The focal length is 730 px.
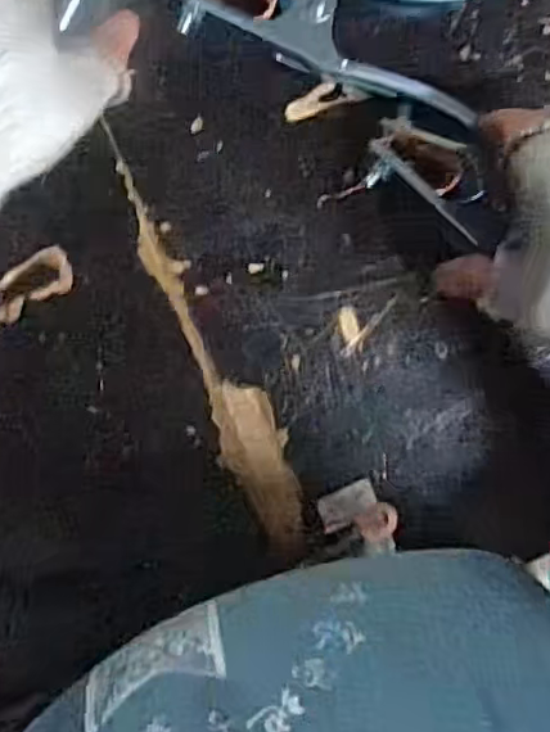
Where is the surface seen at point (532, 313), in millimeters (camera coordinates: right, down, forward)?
(113, -26, 331)

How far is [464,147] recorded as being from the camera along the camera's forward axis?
363 mm

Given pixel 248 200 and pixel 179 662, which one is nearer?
pixel 179 662

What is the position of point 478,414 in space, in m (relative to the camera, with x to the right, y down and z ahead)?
(0.106, 0.021, 0.404)

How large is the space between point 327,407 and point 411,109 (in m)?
0.16

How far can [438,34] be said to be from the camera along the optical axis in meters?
0.38

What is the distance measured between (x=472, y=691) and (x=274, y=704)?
68 millimetres

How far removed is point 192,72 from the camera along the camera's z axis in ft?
1.13

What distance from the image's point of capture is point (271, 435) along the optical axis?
0.39m

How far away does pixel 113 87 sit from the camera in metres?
0.29

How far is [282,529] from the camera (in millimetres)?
387

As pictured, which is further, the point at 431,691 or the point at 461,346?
the point at 461,346

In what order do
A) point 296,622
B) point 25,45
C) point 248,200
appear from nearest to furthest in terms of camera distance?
point 25,45 < point 296,622 < point 248,200

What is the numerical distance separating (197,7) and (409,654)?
29.2cm

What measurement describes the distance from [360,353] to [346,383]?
0.02 metres

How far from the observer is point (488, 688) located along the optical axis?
28.0 cm

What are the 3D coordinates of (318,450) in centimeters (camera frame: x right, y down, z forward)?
(2.1, 3.9, 39.0)

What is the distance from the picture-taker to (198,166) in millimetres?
358

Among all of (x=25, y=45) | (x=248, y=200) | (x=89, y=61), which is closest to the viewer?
(x=25, y=45)

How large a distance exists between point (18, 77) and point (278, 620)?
0.24 meters

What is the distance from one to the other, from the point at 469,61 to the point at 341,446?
21.7cm

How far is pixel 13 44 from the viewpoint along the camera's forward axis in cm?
24.9

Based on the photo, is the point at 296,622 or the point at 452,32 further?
the point at 452,32
